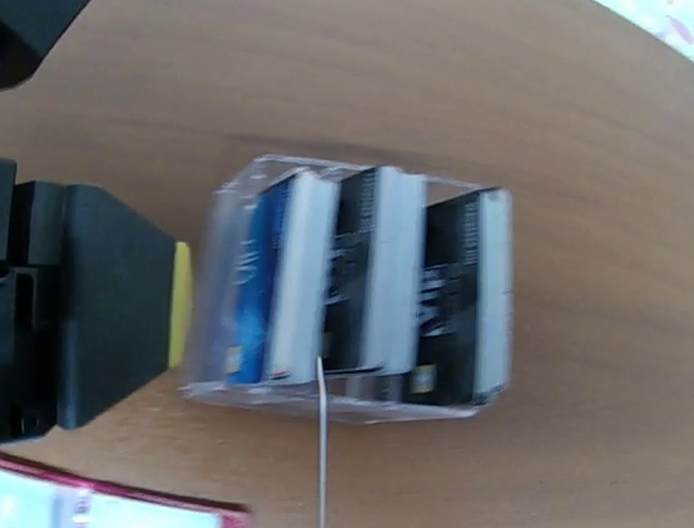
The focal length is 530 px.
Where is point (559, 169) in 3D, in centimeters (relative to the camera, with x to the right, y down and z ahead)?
(15.0, -6.8, 34.8)

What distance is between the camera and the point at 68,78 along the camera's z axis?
0.878 ft

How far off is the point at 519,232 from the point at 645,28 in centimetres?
42.4

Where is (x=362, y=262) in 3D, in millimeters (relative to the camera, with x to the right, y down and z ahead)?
(6, 0, 212)

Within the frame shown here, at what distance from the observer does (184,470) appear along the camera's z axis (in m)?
0.224

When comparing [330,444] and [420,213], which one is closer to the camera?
[420,213]

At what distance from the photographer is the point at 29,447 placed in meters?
0.205

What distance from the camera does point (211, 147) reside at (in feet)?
0.913

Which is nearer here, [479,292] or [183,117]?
[479,292]

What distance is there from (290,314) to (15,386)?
117 mm

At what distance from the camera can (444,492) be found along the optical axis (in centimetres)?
25.5

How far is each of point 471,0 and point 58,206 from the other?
383mm

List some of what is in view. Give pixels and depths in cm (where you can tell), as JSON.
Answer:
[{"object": "bench", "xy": [550, 82], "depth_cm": 37.8}, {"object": "clear rack", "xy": [350, 295]}]

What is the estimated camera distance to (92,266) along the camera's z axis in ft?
0.379

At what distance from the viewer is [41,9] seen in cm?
10.8

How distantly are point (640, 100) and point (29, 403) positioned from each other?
1.664 ft

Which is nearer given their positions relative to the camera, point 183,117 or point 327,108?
point 183,117

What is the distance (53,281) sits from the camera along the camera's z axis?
11.0 cm
